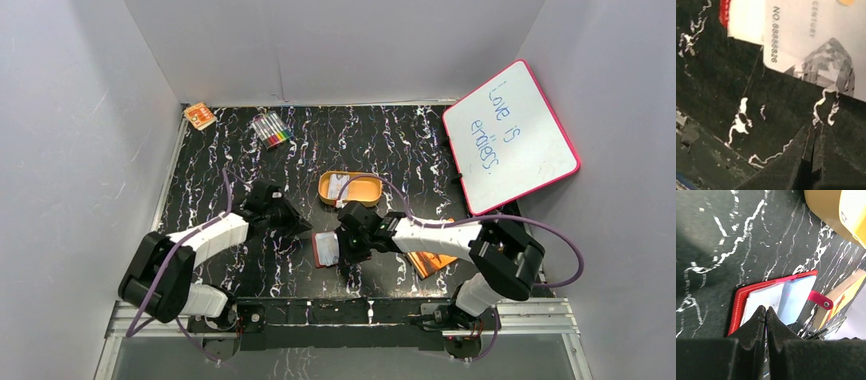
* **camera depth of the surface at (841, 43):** 13.6 cm
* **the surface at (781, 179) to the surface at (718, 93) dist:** 12.7 cm
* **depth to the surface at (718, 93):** 21.1 cm
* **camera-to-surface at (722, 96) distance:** 20.9 cm
